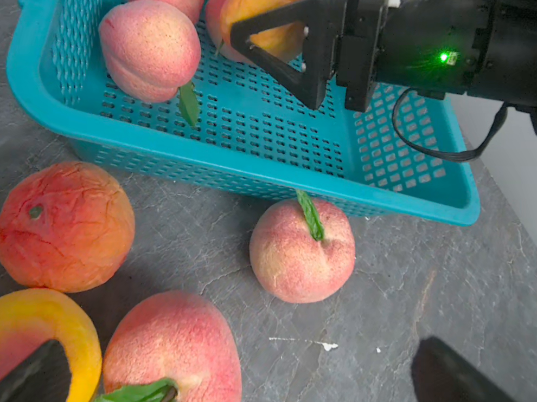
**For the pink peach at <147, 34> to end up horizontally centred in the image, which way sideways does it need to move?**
right

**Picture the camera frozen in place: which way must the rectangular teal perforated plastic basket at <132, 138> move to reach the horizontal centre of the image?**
right

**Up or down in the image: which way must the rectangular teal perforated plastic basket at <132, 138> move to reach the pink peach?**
up

